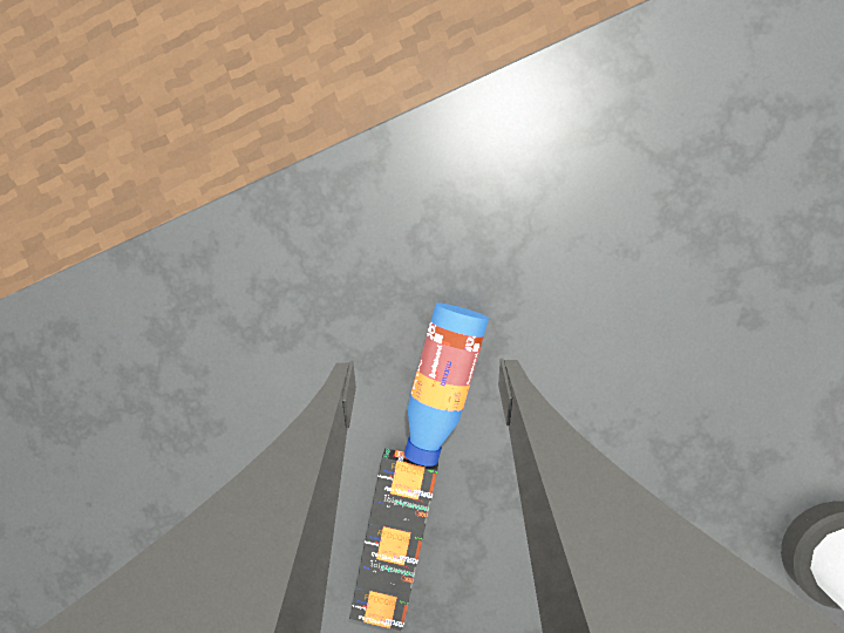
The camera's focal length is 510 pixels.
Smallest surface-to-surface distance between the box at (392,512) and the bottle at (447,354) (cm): 0.8 cm
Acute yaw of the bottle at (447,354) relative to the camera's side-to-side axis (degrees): 75 degrees
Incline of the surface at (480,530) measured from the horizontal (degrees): 0 degrees
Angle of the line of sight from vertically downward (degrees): 9 degrees
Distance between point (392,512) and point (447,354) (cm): 15.7 cm
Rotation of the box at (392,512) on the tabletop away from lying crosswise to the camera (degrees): 79 degrees
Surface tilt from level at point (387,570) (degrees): 0 degrees
